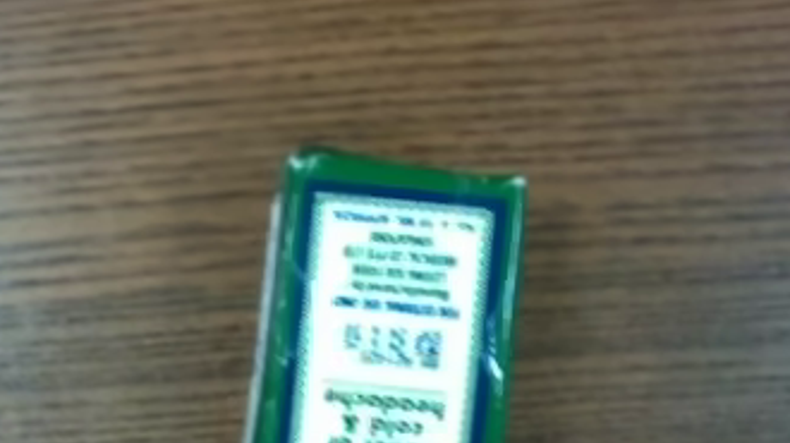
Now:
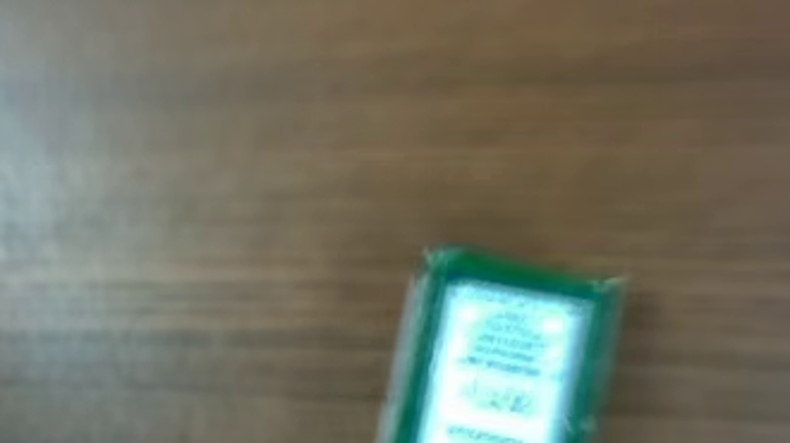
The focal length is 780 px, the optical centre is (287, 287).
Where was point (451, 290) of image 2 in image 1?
[318, 210]
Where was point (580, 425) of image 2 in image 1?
[491, 368]
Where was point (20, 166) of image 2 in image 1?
out of view
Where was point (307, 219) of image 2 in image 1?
[128, 147]
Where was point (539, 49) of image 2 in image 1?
out of view
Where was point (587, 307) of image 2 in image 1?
[492, 216]
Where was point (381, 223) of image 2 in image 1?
[224, 145]
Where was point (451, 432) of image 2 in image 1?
[332, 398]
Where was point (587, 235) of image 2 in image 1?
[481, 138]
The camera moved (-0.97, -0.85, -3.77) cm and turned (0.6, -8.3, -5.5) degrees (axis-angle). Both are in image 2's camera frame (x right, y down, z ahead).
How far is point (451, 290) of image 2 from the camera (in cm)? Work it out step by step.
In image 1: (318, 210)
Lens distortion: small
Without the rotation = (318, 210) rotated by (-0.6, 8.3, 5.5) degrees = (439, 226)
Shift in y = 226 - 290 = -64 px
Pixels from centre = 226 - 287 = -61 px
Depth = (focal length * move down - pixels from centre * move ahead) / shift = (780 * (-0.85) - (-61) * (-3.77)) / (-64) = (-663 - 229.97) / (-64) = -892.97 / (-64) = 14.0 cm
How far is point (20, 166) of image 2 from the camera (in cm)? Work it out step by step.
In image 1: out of view, so can't triangulate
Depth ≈ 18.3 cm
